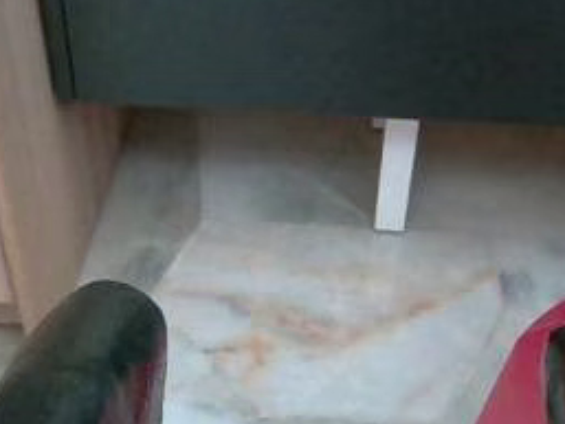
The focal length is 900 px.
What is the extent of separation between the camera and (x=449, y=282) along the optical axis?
1031 mm

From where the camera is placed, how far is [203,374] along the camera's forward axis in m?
0.908

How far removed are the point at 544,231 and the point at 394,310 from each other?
0.816 ft

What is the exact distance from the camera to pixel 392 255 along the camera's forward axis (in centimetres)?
106.8

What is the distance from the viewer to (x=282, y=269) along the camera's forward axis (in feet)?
3.422

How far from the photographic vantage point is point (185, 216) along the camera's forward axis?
111.4 centimetres

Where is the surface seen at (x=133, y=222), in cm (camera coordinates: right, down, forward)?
(-18.2, 1.5, 110.2)

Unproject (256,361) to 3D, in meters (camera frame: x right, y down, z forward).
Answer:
(-0.027, 0.156, 0.924)

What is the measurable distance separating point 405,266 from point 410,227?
0.078m

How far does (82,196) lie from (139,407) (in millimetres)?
952

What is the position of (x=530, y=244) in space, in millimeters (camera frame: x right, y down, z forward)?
(303, 41, 1091)

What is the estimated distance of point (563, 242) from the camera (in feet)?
3.599

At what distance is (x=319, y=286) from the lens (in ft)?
3.348

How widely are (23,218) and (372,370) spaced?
0.378m

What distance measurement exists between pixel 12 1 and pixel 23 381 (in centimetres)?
75.8

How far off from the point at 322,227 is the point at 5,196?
43.5 centimetres

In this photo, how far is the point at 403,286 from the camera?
1025 millimetres

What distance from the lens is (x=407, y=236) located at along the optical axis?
1096 mm
